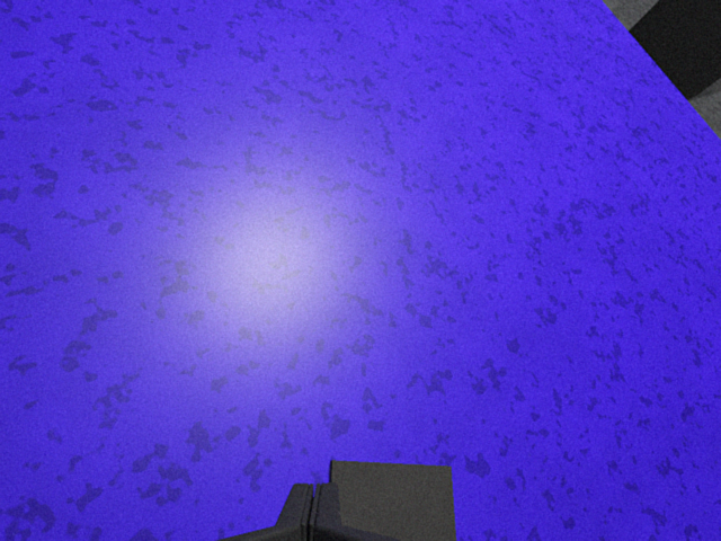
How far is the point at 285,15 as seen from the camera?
1.255 ft

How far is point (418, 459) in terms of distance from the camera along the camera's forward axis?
0.862ft

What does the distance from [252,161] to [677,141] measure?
52.6 cm

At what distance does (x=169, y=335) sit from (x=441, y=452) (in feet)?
0.55

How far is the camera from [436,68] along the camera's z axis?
1.414 ft

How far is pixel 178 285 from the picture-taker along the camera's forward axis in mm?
253

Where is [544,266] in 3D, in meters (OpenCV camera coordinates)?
(0.150, -0.003, 0.371)

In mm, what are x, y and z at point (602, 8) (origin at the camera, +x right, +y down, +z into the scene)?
(338, -367, 639)

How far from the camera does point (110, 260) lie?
24.5 centimetres

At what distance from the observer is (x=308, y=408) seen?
0.825 feet

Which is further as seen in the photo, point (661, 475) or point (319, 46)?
point (319, 46)

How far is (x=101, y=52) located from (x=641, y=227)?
1.572 feet

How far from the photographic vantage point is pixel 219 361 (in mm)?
244

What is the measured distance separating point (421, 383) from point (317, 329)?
2.91 inches

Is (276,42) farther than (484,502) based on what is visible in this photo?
Yes

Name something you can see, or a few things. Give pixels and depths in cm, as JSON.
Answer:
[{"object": "tile", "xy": [397, 499], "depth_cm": 24.4}]

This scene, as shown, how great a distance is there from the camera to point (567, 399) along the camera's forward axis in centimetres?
32.2

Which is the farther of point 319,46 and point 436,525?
point 319,46
